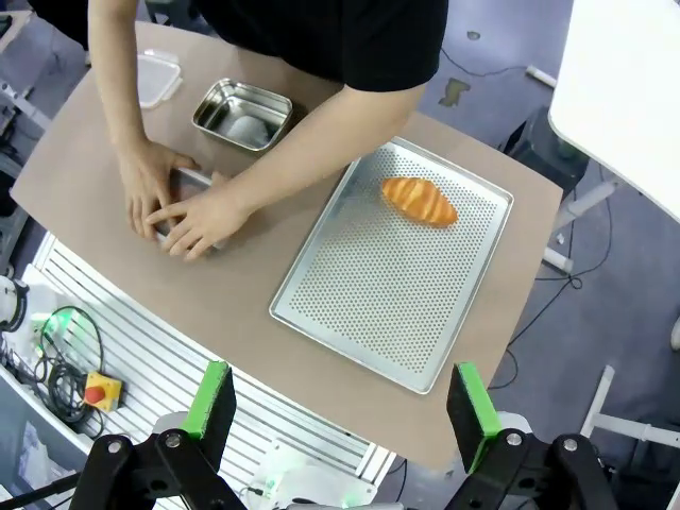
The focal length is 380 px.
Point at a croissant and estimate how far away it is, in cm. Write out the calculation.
Pixel: (419, 199)
Opposite edges: (393, 177), (450, 224)
Apparent span = sqrt((450 - 393)**2 + (224 - 177)**2) = 74 px
Actual span ~ 12.9 cm
Distance = focal length * actual span / apparent span = 380 * 12.9 / 74 = 66.2 cm
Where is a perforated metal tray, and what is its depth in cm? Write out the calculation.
Pixel: (378, 286)
Opposite edges: (319, 218), (472, 297)
Apparent span = sqrt((472 - 319)**2 + (297 - 218)**2) = 172 px
Actual span ~ 30.7 cm
Distance = focal length * actual span / apparent span = 380 * 30.7 / 172 = 67.8 cm
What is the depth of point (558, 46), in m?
1.826
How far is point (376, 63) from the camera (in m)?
0.436
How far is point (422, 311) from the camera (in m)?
0.650
